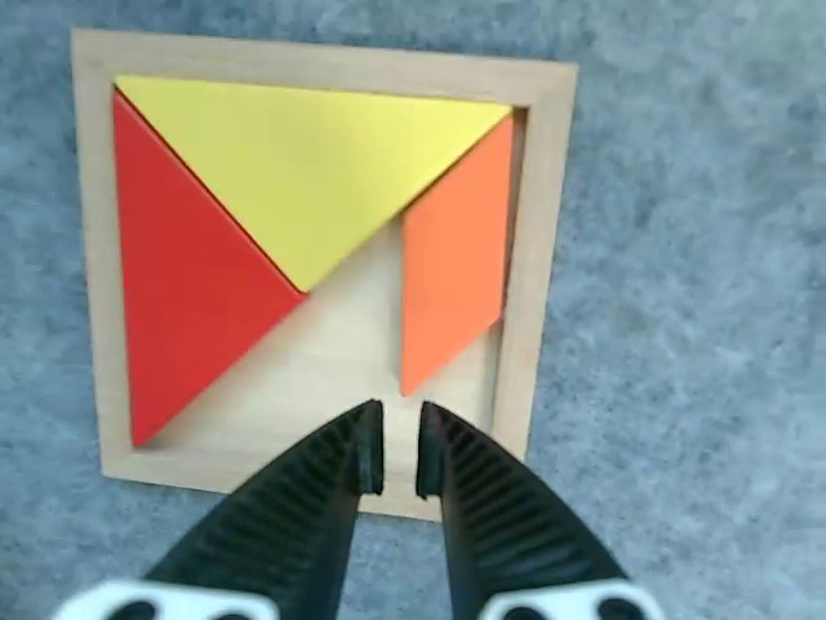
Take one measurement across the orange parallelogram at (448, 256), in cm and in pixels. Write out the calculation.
Real size ≈ 2.6 cm
Edge pixels: (402, 254), (507, 259)
Size in pixels = √((507 - 402)² + (259 - 254)²) = 105 px
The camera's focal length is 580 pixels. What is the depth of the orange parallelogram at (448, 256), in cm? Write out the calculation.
Distance = focal length × real size / size in pixels = 580 × 2.6 / 105 = 14.4 cm
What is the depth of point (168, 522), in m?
0.18
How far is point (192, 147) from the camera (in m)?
0.14
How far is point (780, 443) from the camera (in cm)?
15.6
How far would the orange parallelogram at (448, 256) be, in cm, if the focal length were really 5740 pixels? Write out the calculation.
Distance = focal length × real size / size in pixels = 5740 × 2.6 / 105 = 142.1 cm
